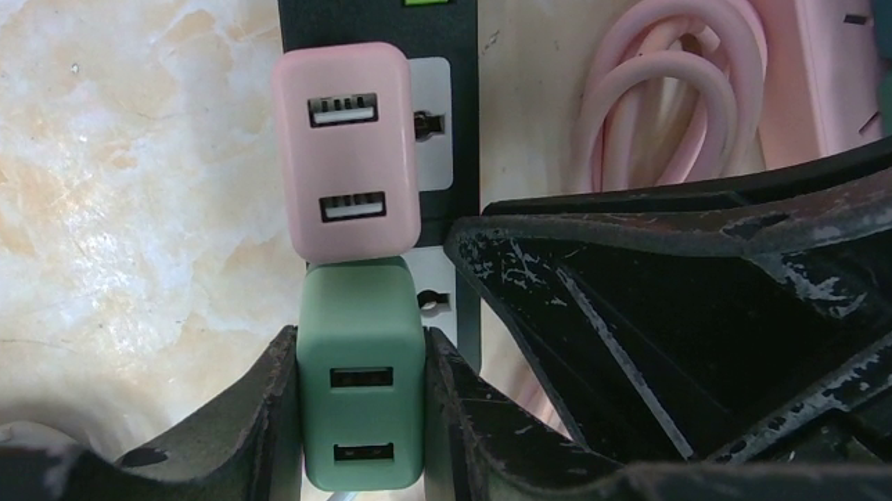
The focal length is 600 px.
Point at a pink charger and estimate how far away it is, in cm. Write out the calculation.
Position in the image: (341, 85)
Opposite edges: (337, 47), (358, 259)
Size in pixels = sqrt((358 - 337)^2 + (259 - 47)^2) = 213 px
Actual size: about 3.9 cm
Distance from the camera = focal length * actual size / size in pixels = 600 * 3.9 / 213 = 11.0 cm
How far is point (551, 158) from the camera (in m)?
0.189
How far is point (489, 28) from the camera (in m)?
0.176
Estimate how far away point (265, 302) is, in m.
0.199
